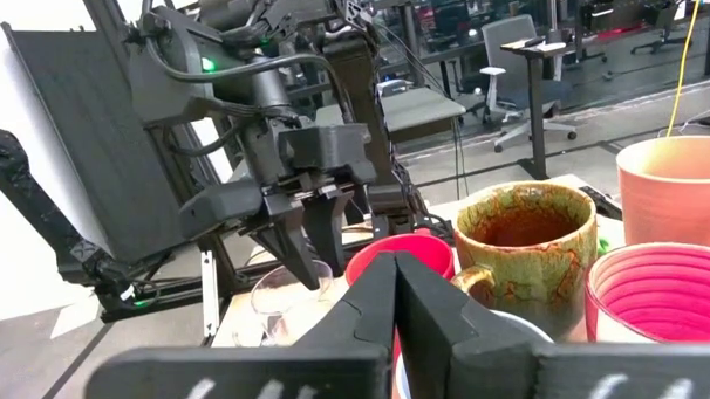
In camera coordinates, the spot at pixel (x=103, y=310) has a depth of 81 centimetres.
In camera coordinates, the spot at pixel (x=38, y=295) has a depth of 281 centimetres.
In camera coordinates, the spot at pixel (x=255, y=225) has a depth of 27 centimetres.
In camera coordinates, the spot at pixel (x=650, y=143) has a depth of 31 centimetres.
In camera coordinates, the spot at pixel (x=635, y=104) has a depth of 355 centimetres.
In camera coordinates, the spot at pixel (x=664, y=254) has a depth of 22 centimetres.
